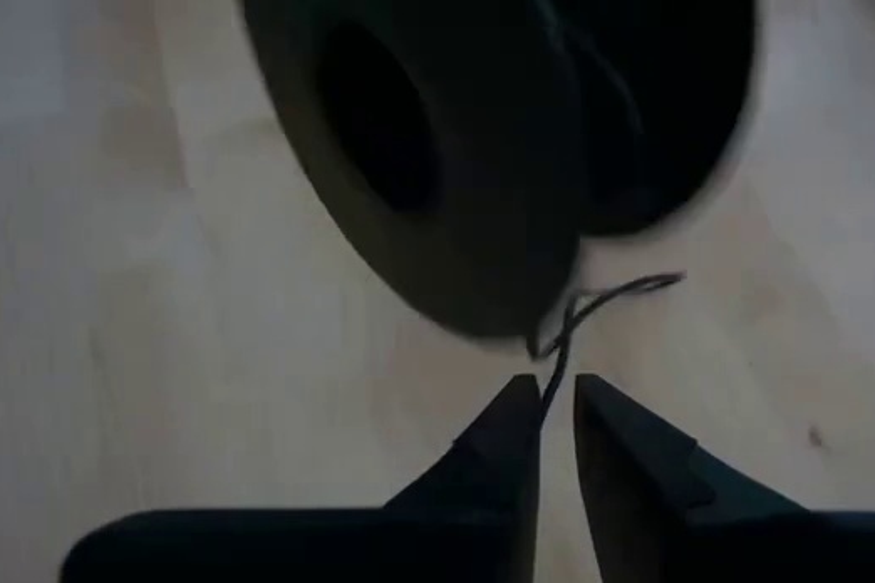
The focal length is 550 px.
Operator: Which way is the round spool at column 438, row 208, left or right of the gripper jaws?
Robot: Left.
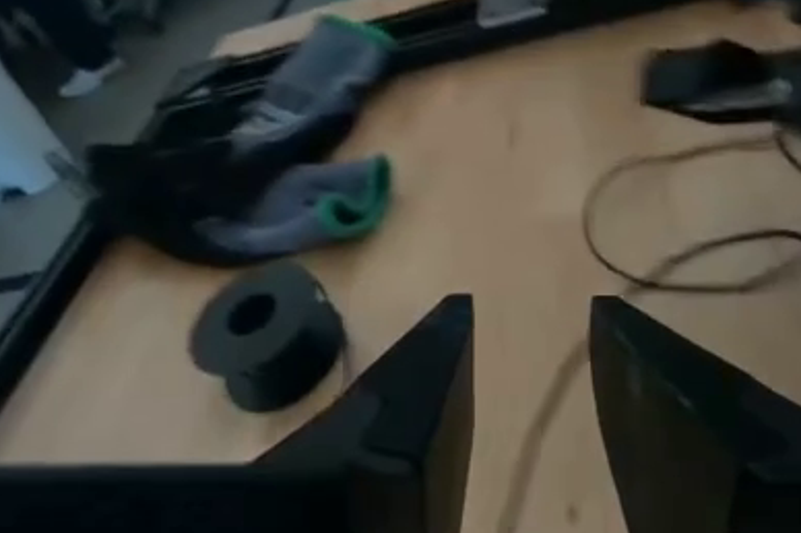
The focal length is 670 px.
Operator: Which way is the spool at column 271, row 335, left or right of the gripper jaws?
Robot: Left.
